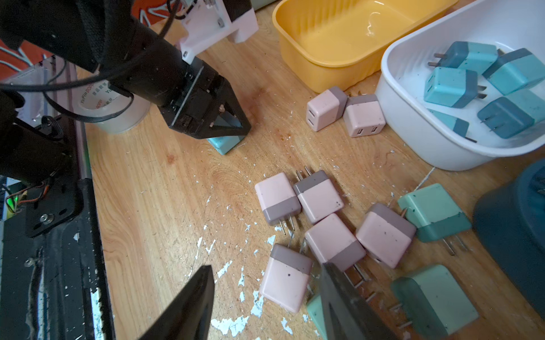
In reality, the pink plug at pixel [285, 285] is 4.1cm wide.
